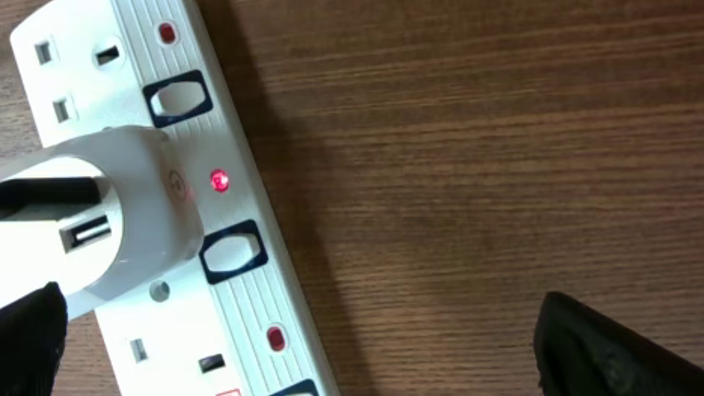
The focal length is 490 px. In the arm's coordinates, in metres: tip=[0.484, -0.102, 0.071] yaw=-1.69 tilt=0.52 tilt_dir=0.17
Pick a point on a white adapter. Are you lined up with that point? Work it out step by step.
White adapter: at (82, 235)
Where the gripper would land: (338, 248)
Offset right in the image: about -0.063 m
Offset up in the image: about 0.011 m
Image right, in the arm's axes = (cos(yaw), sin(yaw)) = (cos(-1.69), sin(-1.69)) = (-0.119, -0.993)
Image up, in the arm's axes = (-sin(yaw), cos(yaw)) = (0.993, -0.119)
Move = offset right * image right + offset up * image up = -0.063 * (-0.119, -0.993) + 0.011 * (0.993, -0.119) = (0.018, 0.061) m
Goal = tip + move = (0.484, -0.102) + (0.018, 0.061) = (0.502, -0.041) m
Length of the move = sqrt(0.018^2 + 0.061^2) = 0.064 m
Lined up (within 0.02 m)? 0.064 >= 0.02, so no
